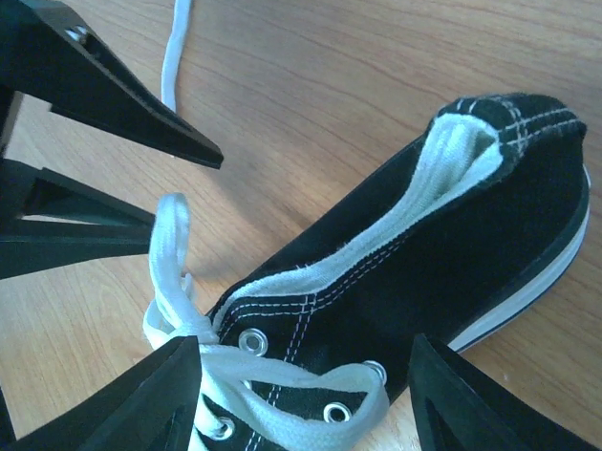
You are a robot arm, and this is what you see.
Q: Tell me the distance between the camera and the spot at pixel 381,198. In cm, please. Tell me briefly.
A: I'd say 12.1 cm.
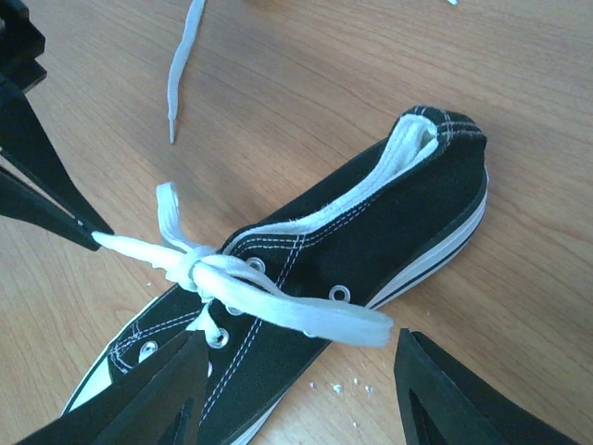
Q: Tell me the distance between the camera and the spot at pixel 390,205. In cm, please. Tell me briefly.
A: I'd say 15.3 cm.
